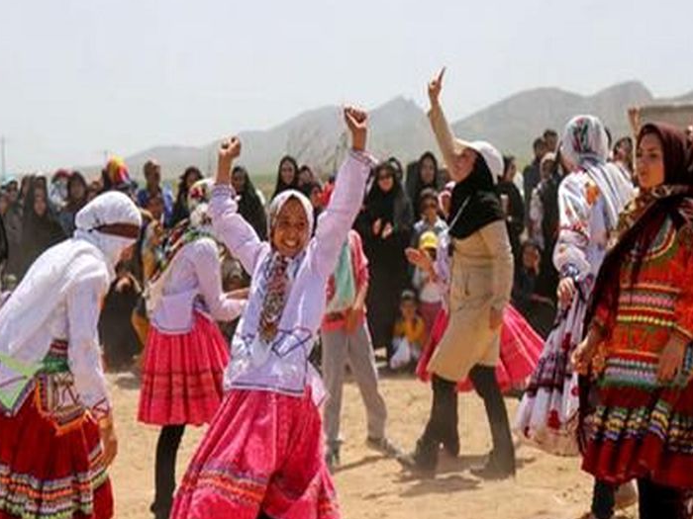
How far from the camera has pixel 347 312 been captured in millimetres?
9456

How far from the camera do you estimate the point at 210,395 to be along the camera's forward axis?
7.68 meters

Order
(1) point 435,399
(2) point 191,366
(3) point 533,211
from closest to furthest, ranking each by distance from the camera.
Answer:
(2) point 191,366 < (1) point 435,399 < (3) point 533,211

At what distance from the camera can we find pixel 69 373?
6039 millimetres

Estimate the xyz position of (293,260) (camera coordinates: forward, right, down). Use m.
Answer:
(6.02, -0.22, 0.00)

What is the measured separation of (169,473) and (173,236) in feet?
4.15

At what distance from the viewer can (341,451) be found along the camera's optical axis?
10.2 meters

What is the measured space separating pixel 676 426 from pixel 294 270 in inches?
64.2

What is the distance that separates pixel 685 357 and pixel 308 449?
1.52 meters

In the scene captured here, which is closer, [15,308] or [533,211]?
[15,308]

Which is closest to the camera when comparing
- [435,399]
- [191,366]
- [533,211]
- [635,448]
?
[635,448]

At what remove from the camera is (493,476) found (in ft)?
29.3

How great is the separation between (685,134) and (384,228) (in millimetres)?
8858

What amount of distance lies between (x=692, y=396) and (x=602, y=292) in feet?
1.90

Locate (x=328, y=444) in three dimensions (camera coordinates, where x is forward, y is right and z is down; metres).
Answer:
(9.78, -0.12, 1.22)

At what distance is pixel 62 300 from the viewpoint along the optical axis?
5.94 m

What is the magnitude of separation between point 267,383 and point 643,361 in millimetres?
1501

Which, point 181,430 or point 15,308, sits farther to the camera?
point 181,430

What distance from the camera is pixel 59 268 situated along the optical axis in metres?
5.94

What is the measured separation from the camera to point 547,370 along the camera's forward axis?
711 cm

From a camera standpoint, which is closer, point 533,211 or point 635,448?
point 635,448

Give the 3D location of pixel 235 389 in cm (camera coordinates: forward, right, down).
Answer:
(584, -44, 51)

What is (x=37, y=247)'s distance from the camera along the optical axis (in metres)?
16.7
